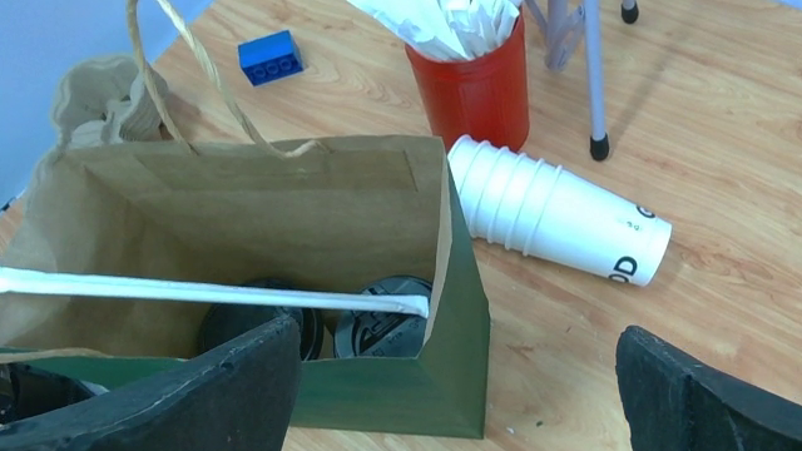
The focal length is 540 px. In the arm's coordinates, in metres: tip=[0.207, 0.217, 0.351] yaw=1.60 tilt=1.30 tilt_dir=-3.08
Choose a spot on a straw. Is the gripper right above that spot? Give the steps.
Straw: at (203, 291)
Spot straight below the gripper: (515, 449)
Offset right in the picture ~ -0.164 m
Offset up in the picture ~ 0.066 m
Picture right, in the arm's axes = (cos(yaw), sin(yaw)) = (cos(1.60), sin(1.60)) = (-0.029, 1.000)
Picture up, in the arm's axes = (-sin(yaw), cos(yaw)) = (-1.000, -0.029)
Move = offset right * picture right + offset up * picture up = -0.164 * (-0.029, 1.000) + 0.066 * (-1.000, -0.029) = (-0.061, -0.166) m
Target = tip + move = (0.207, 0.217) + (-0.061, -0.166) = (0.146, 0.051) m
Distance to move = sqrt((-0.061)**2 + (-0.166)**2) = 0.177 m
Lined up (within 0.02 m)? 0.177 >= 0.02, so no
